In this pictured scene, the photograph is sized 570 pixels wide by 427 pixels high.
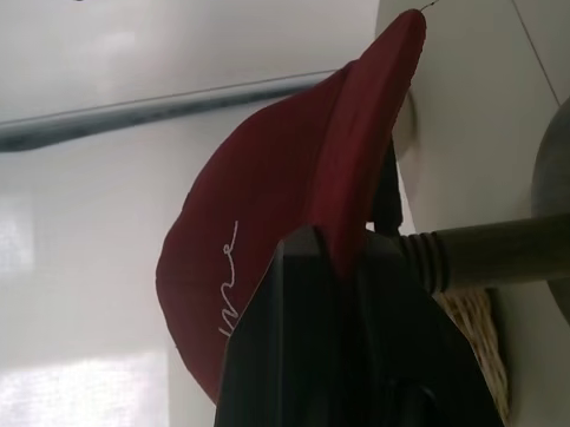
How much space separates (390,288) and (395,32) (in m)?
0.053

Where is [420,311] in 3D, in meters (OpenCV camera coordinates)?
(0.020, 0.014, 0.068)

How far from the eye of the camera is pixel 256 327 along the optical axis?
67 mm

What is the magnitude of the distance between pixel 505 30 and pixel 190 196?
27.4cm

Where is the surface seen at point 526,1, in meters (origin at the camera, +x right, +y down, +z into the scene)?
(0.162, -0.142, 0.304)

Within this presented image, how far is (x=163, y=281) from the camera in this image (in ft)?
0.634

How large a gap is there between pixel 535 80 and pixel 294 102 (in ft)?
0.692

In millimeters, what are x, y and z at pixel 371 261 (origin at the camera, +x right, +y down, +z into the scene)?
(14, 8, 75)

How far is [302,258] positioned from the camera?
76 mm

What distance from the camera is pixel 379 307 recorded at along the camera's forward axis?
6.7 centimetres

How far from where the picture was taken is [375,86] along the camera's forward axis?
89 millimetres

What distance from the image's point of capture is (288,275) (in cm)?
7.2

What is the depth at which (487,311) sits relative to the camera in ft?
1.302

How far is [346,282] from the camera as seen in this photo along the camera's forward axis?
0.075 metres

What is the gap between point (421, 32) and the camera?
0.292ft
